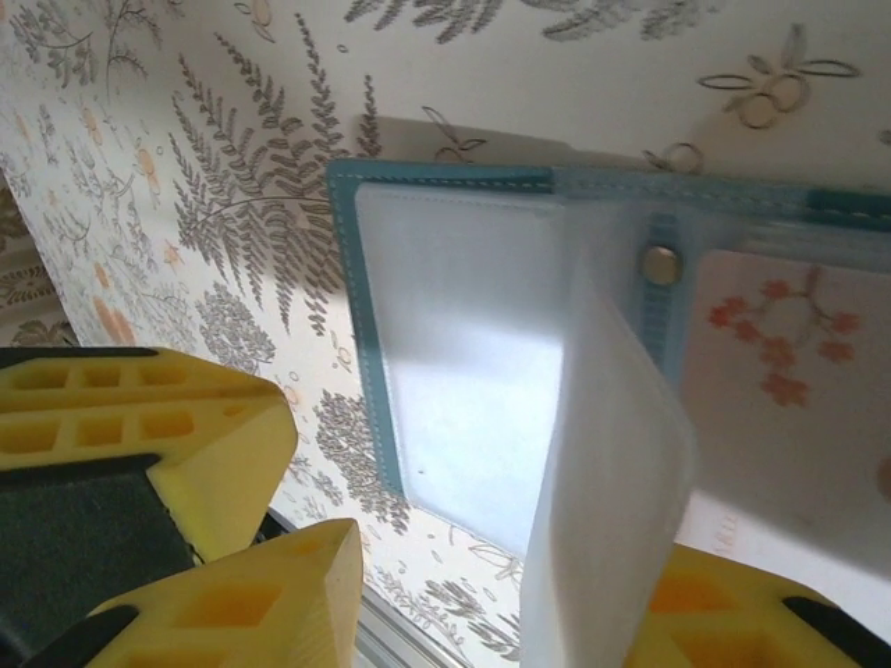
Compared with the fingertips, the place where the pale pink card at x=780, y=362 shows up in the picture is higher.
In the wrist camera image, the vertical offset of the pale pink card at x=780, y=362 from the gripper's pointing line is 3 cm up.
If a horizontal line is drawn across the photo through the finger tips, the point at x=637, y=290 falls above it.
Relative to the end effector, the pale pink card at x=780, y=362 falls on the right.
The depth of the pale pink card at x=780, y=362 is 9 cm.
